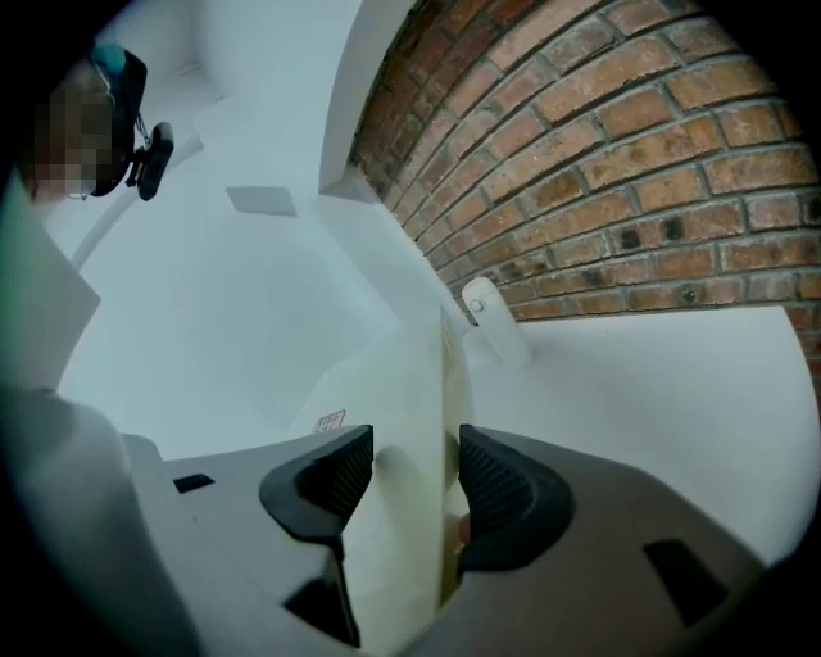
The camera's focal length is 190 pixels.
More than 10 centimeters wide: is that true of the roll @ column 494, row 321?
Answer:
No
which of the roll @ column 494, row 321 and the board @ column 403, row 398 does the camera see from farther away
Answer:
roll
